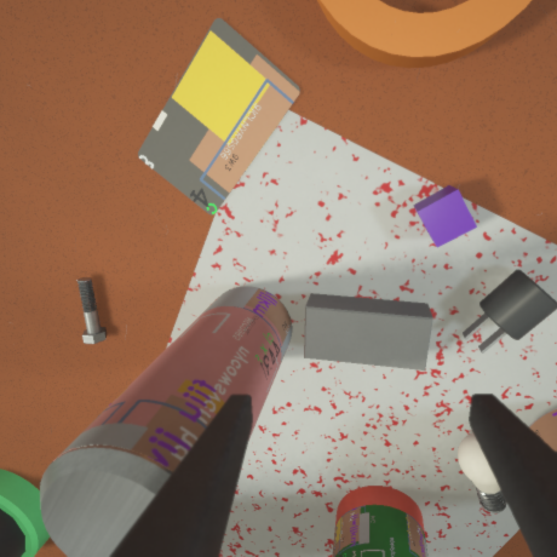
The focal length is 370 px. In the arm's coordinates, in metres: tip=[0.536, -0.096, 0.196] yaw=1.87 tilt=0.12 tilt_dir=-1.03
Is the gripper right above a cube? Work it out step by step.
Cube: at (444, 216)
Going straight down, the gripper lands at: (365, 285)
Gap right in the image ≈ 0.037 m
Gap up in the image ≈ 0.046 m
Image right, in the arm's axes = (cos(yaw), sin(yaw)) = (cos(1.87), sin(1.87)) = (-0.295, 0.956)
Image up, in the arm's axes = (-sin(yaw), cos(yaw)) = (-0.956, -0.295)
Move = gap right * image right + gap up * image up = 0.037 * (-0.295, 0.956) + 0.046 * (-0.956, -0.295) = (-0.055, 0.022) m
Target = tip + move = (0.536, -0.096) + (-0.055, 0.022) = (0.481, -0.074) m
Distance to move = sqrt((-0.055)^2 + 0.022^2) = 0.059 m
Lined up (within 0.02 m)? 0.059 >= 0.02, so no
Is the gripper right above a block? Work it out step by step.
Block: at (367, 331)
Going straight down, the gripper lands at: (365, 285)
Gap right in the image ≈ 0.002 m
Gap up in the image ≈ -0.018 m
Image right, in the arm's axes = (cos(yaw), sin(yaw)) = (cos(1.87), sin(1.87)) = (-0.295, 0.956)
Image up, in the arm's axes = (-sin(yaw), cos(yaw)) = (-0.956, -0.295)
Move = gap right * image right + gap up * image up = 0.002 * (-0.295, 0.956) + (-0.018) * (-0.956, -0.295) = (0.017, 0.007) m
Target = tip + move = (0.536, -0.096) + (0.017, 0.007) = (0.553, -0.089) m
Distance to move = sqrt(0.017^2 + 0.007^2) = 0.018 m
Lined up (within 0.02 m)? 0.018 < 0.02, so yes
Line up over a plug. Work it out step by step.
Plug: at (514, 309)
Going straight down, the gripper lands at: (365, 285)
Gap right in the image ≈ 0.075 m
Gap up in the image ≈ -0.001 m
Image right, in the arm's axes = (cos(yaw), sin(yaw)) = (cos(1.87), sin(1.87)) = (-0.295, 0.956)
Image up, in the arm's axes = (-sin(yaw), cos(yaw)) = (-0.956, -0.295)
Move = gap right * image right + gap up * image up = 0.075 * (-0.295, 0.956) + (-0.001) * (-0.956, -0.295) = (-0.021, 0.072) m
Target = tip + move = (0.536, -0.096) + (-0.021, 0.072) = (0.515, -0.024) m
Distance to move = sqrt((-0.021)^2 + 0.072^2) = 0.075 m
Already lined up (within 0.02 m)? 0.075 >= 0.02, so no
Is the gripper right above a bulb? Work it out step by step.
Bulb: at (481, 475)
Going straight down, the gripper lands at: (365, 285)
Gap right in the image ≈ 0.069 m
Gap up in the image ≈ -0.105 m
Image right, in the arm's axes = (cos(yaw), sin(yaw)) = (cos(1.87), sin(1.87)) = (-0.295, 0.956)
Image up, in the arm's axes = (-sin(yaw), cos(yaw)) = (-0.956, -0.295)
Move = gap right * image right + gap up * image up = 0.069 * (-0.295, 0.956) + (-0.105) * (-0.956, -0.295) = (0.080, 0.097) m
Target = tip + move = (0.536, -0.096) + (0.080, 0.097) = (0.616, 0.001) m
Distance to move = sqrt(0.080^2 + 0.097^2) = 0.126 m
Lined up (within 0.02 m)? 0.126 >= 0.02, so no
